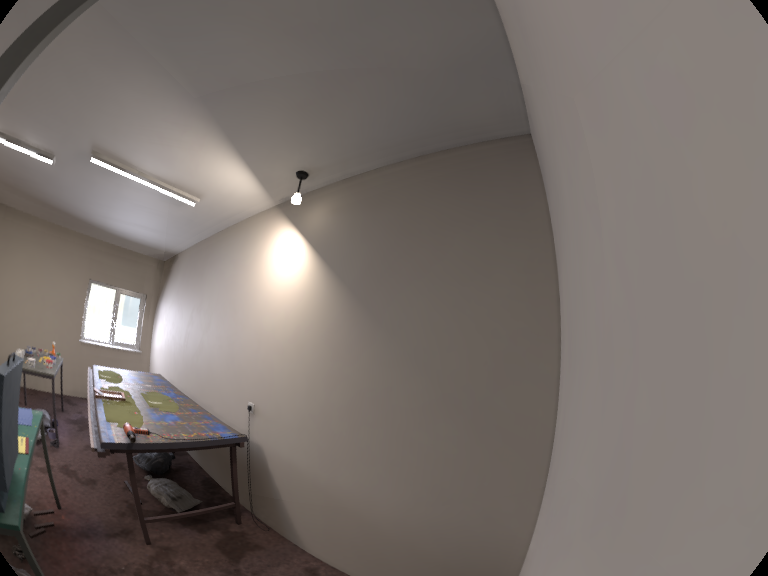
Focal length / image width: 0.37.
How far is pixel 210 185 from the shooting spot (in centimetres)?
195.5

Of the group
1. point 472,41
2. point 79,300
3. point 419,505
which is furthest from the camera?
point 79,300

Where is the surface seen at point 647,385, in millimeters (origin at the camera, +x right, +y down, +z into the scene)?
(231, 86, 158)

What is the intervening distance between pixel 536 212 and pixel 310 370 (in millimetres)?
1568

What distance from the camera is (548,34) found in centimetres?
25.4

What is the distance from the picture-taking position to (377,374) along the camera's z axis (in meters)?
1.431

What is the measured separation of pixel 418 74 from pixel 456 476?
73.53 inches

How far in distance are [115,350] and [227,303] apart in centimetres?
351.2

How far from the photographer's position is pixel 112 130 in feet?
3.504

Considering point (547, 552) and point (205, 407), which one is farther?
point (205, 407)

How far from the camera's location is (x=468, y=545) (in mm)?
930

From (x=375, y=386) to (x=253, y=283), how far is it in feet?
4.782

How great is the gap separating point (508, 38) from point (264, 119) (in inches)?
51.75

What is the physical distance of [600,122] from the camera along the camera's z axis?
210 mm

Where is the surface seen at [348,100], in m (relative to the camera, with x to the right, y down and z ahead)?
(-0.180, -0.952, 1.199)

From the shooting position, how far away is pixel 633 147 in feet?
0.492

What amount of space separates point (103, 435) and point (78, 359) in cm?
391.0

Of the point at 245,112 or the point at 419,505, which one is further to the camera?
the point at 245,112

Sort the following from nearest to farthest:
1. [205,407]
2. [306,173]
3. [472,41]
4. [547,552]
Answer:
[547,552] → [472,41] → [306,173] → [205,407]

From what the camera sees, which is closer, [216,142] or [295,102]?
[295,102]

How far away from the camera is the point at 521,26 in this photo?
406mm

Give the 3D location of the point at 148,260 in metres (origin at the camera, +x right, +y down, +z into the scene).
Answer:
(-4.463, -0.521, 3.992)

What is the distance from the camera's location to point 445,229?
1420 millimetres
